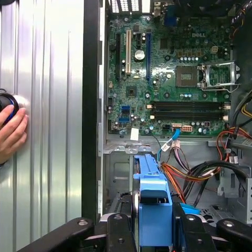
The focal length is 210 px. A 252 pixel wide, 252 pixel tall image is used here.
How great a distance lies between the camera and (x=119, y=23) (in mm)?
422

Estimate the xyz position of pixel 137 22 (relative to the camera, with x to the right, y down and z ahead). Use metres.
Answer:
(0.024, -0.210, 0.420)

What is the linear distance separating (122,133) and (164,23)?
23.5 cm

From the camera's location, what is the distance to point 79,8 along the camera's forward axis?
0.45m

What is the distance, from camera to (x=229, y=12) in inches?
14.94

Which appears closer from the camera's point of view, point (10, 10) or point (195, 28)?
point (195, 28)

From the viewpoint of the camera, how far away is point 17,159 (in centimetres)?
45.7

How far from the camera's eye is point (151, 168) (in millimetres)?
184

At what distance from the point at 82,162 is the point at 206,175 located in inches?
8.82

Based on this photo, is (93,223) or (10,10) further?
(10,10)

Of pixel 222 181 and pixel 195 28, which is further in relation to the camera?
pixel 195 28

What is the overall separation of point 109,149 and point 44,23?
33.6 centimetres

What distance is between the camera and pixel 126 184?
0.43 meters

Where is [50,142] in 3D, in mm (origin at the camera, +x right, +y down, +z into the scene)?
(-163, 37, 452)

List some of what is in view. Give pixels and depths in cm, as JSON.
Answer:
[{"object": "disk", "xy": [154, 209], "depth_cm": 13.0}, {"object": "ribbed silver metal table", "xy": [45, 104], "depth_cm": 45.5}, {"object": "green motherboard", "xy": [176, 78], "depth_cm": 40.9}]

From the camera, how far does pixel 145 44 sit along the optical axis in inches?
16.42

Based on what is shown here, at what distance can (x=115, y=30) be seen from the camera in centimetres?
42.2

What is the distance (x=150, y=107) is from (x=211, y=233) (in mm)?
308
